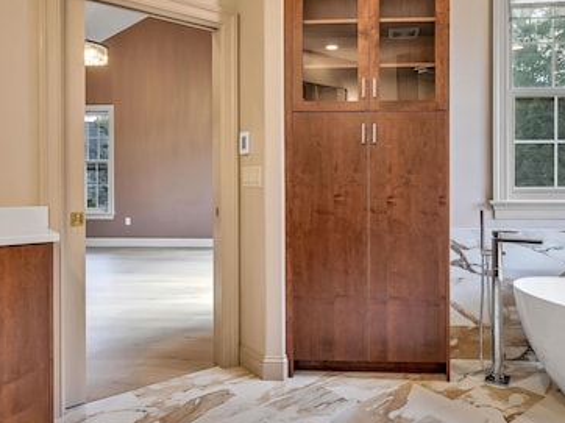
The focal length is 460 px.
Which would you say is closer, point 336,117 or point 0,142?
point 0,142

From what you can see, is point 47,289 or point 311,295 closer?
point 47,289

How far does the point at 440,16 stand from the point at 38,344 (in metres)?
2.48

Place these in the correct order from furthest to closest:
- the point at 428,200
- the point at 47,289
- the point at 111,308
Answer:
1. the point at 111,308
2. the point at 428,200
3. the point at 47,289

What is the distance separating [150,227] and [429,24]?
20.1 ft

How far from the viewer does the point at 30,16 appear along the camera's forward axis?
2.23m

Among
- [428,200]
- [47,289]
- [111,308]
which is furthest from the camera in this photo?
[111,308]

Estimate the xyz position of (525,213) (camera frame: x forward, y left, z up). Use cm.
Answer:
(268, -149, -1)

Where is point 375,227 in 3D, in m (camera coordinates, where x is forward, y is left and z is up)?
(2.60, -0.54, -0.08)

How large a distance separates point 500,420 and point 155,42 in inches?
285

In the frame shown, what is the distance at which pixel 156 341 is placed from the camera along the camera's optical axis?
3466mm

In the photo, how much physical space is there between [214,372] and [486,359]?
5.39 ft

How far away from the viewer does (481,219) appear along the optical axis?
2.60 m

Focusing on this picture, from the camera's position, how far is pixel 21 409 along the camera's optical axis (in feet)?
6.77

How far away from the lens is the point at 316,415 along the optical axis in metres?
2.27

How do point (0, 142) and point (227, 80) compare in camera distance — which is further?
point (227, 80)

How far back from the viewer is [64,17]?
2.35m

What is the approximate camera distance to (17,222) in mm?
2250

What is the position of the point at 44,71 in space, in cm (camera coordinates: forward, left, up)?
(226, 107, 65)

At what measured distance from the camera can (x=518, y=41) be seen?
2738 mm

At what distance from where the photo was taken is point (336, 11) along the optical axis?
2624 mm

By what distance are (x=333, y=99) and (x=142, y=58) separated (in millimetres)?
5904

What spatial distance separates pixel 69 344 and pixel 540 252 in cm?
264
